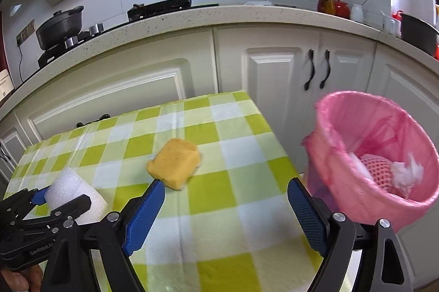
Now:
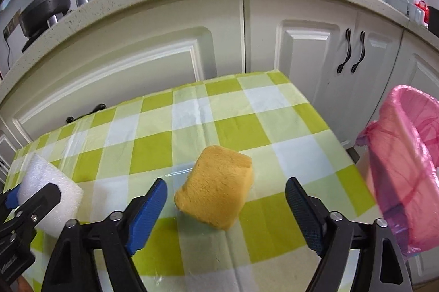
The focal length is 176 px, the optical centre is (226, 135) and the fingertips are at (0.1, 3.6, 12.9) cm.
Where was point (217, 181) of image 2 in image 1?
[172, 156]
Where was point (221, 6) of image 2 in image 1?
[196, 41]
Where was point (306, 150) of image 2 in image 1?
[245, 145]
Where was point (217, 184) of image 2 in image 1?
[172, 157]
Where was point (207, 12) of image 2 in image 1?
[186, 46]
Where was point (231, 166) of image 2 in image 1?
[183, 149]
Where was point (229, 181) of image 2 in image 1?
[180, 156]
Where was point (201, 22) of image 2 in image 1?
[181, 54]
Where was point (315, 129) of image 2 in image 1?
[257, 131]
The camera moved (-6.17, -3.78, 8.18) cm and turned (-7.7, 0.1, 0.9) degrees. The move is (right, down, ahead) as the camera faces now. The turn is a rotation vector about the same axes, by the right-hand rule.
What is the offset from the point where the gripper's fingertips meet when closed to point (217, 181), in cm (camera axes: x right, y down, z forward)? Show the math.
In image 1: (172, 156)
Lens distortion: small
Without the rotation = (172, 156) rotated by (7.7, -0.1, -0.9) degrees = (172, 133)
Shift in y = 133 - 181 = -48 px
Pixels from centre = 133 - 135 = -2 px
Depth = (focal length * move down - pixels from centre * move ahead) / shift = (176 * (-3.78) - (-2) * 8.18) / (-48) = (-665.28 - (-16.36)) / (-48) = -648.92 / (-48) = 13.5 cm
Right of the camera = (x - centre x) * depth / focal length = (217 - 226) * 13.5 / 176 = -0.7 cm
Down from the camera = (y - centre y) * depth / focal length = (181 - 135) * 13.5 / 176 = 3.5 cm
Offset = (right, down, depth) - fingertips = (-0.7, 3.5, 13.5) - (0.1, 3.6, 12.9) = (-0.8, -0.1, 0.6) cm
If I closed now, would that point be between the fingertips? maybe
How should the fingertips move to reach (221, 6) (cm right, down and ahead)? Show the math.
In image 1: (196, 41)
Lens distortion: too large to triangulate
Depth by eye ~ 22.6 cm
Right of the camera ~ -0.8 cm
Down from the camera ~ -20.9 cm
Offset = (right, down, depth) - fingertips = (-0.8, -20.9, 22.6) - (0.1, 3.6, 12.9) = (-0.9, -24.5, 9.7) cm
If I closed now, would that point be between the fingertips? no
